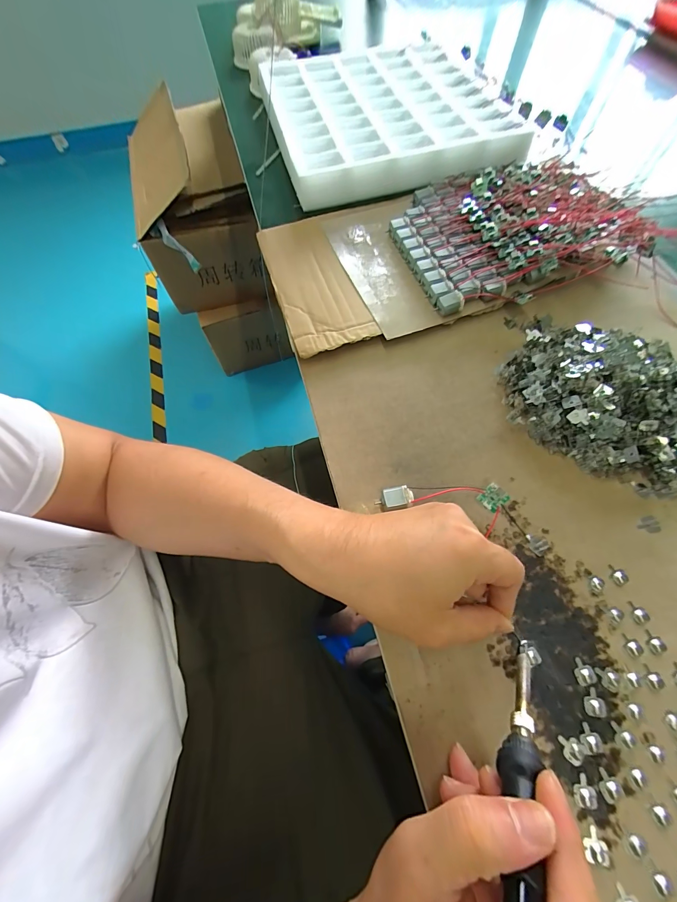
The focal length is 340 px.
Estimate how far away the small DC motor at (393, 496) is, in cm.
27.6
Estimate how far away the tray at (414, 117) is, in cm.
47.9
